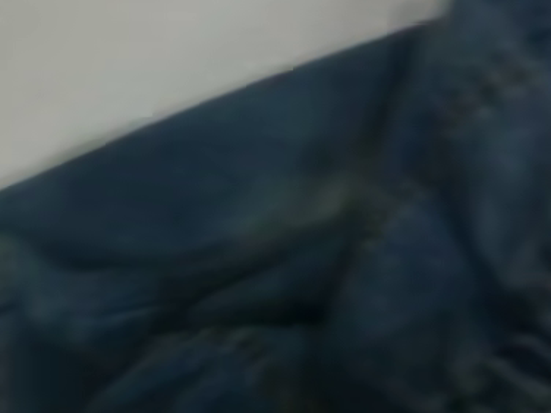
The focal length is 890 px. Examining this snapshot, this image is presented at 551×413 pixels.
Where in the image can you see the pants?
(170,264)

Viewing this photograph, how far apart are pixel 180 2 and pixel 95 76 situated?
0.05 metres

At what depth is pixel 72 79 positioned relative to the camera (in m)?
0.39

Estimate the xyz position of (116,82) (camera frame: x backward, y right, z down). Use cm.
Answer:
(-39.1, -6.9, -5.4)

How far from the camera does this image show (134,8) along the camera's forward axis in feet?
1.30

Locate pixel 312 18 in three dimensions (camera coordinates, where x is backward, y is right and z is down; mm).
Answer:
(-394, 16, -81)

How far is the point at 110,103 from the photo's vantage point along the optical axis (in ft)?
1.28

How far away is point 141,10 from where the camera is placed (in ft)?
1.30

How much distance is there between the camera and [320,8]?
39.5cm

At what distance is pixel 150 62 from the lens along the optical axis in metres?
0.39

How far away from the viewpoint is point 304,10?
15.56 inches

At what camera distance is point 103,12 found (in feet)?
1.30
